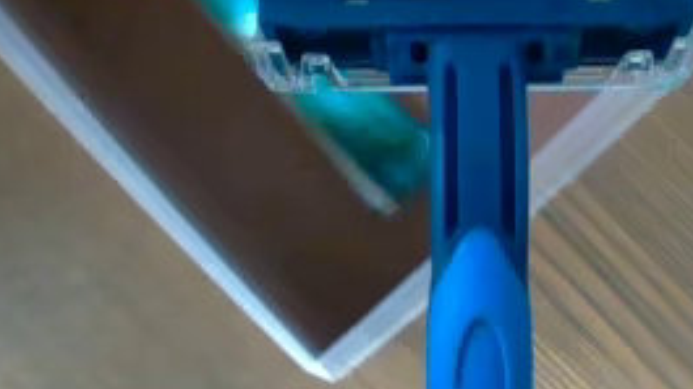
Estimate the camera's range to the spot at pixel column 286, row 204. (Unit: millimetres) around 311 millimetres
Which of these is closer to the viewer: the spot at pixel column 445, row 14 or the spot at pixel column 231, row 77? the spot at pixel column 445, row 14
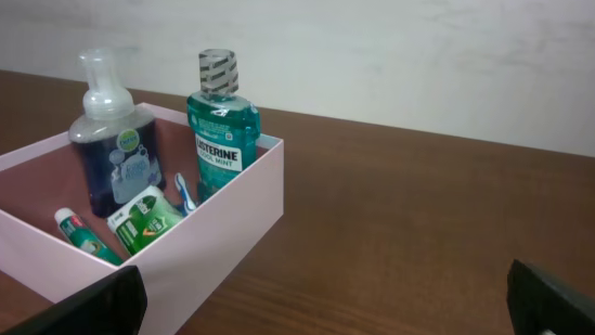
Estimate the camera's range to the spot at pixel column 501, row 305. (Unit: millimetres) around 293 millimetres
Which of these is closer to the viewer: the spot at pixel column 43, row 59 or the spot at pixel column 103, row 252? the spot at pixel column 103, row 252
